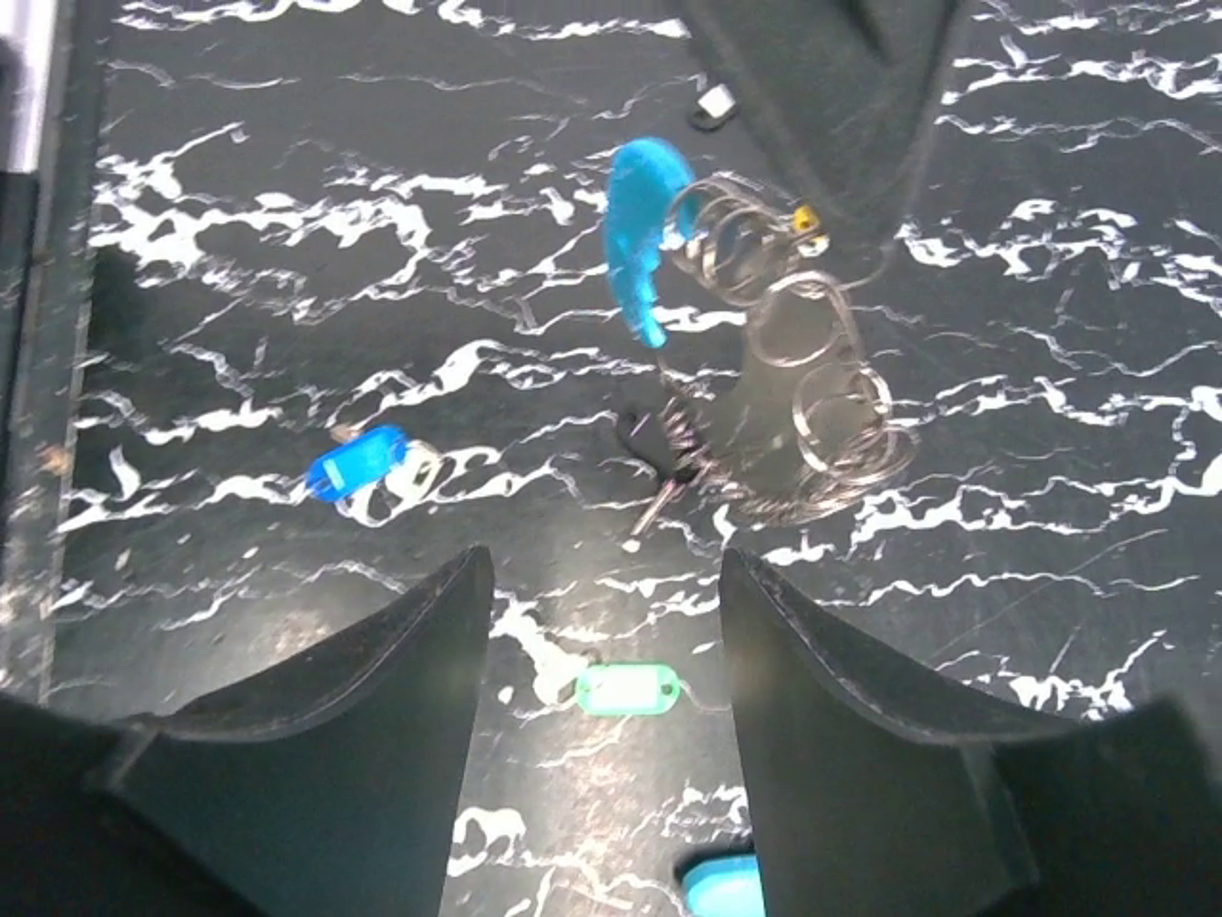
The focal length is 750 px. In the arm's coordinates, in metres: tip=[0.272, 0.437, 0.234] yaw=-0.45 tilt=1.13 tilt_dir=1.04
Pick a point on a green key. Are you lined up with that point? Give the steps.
Green key: at (621, 688)
Where the gripper would land if lowered straight down: (535, 622)
Error right in the picture: about 0.040 m
Error up in the picture: about -0.030 m
Picture right, in the arm's axes = (cos(yaw), sin(yaw)) = (cos(-0.45), sin(-0.45)) = (0.900, -0.435)
Picture up, in the arm's axes = (-sin(yaw), cos(yaw)) = (0.435, 0.900)
Move = error right * picture right + error up * picture up = 0.040 * (0.900, -0.435) + (-0.030) * (0.435, 0.900) = (0.023, -0.044) m
Target = tip + move = (0.272, 0.437) + (0.023, -0.044) = (0.295, 0.393) m
Length of the move = sqrt(0.023^2 + (-0.044)^2) = 0.050 m
Lined up (within 0.02 m)? 0.050 >= 0.02, so no
